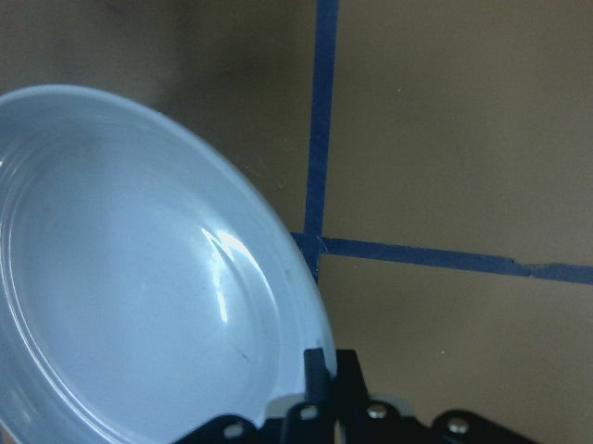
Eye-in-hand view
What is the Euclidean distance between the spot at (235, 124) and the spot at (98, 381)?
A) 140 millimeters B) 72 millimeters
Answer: A
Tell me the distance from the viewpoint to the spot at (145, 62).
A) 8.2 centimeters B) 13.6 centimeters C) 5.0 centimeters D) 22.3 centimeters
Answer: D
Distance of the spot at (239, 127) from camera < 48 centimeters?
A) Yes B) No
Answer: A
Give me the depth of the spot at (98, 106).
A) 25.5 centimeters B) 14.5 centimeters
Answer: B
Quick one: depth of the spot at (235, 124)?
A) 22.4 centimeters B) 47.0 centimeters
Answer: A
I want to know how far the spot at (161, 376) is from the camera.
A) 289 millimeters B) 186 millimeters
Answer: B
